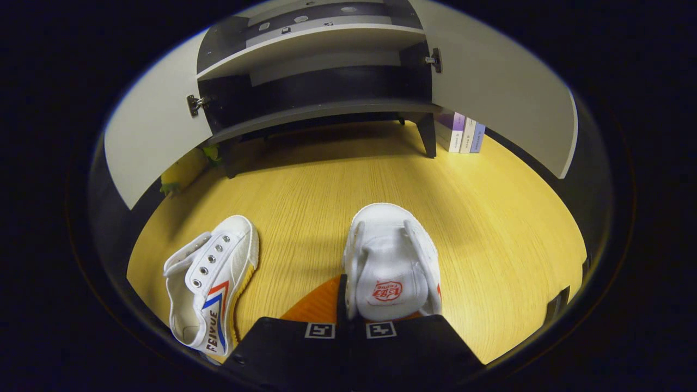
(1) Tell me the distance from the camera to the surface at (449, 205). In metres, please. A rough figure will do.
Solution: 0.23 m
(2) What is the Euclidean distance between the surface at (435, 102) and the surface at (465, 124)? In metres, please. A rough figure will do.
Solution: 0.14 m
(3) i need the depth for the surface at (465, 124)
In metres, please. A rough figure will do.
Solution: 0.30 m
(4) The surface at (252, 126) — depth? In metres, please. A rough figure will do.
Solution: 0.25 m
(5) I'd like the distance from the camera to the surface at (297, 180). In metres, please. A rough figure will do.
Solution: 0.31 m
